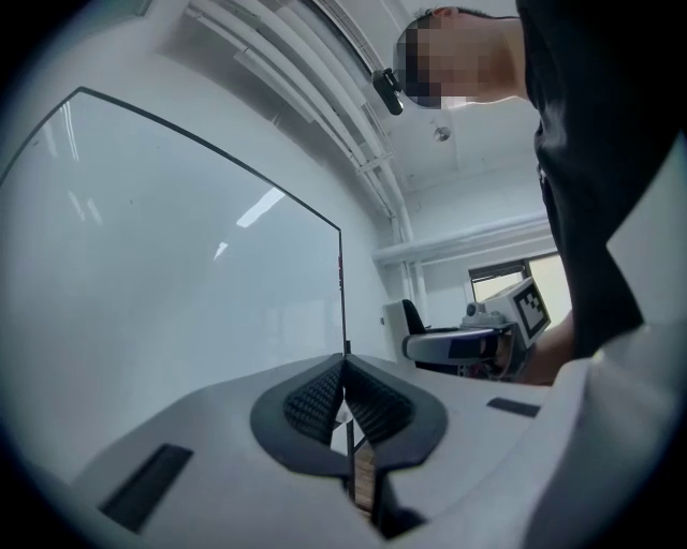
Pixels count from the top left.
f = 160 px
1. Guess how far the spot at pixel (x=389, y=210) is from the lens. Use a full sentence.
The spot at pixel (x=389, y=210) appears at a camera distance of 2282 millimeters.
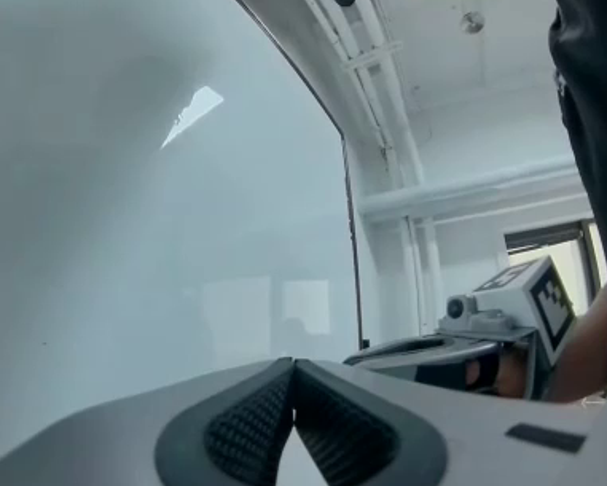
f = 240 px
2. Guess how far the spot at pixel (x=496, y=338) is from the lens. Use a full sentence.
The spot at pixel (x=496, y=338) appears at a camera distance of 140 millimeters.
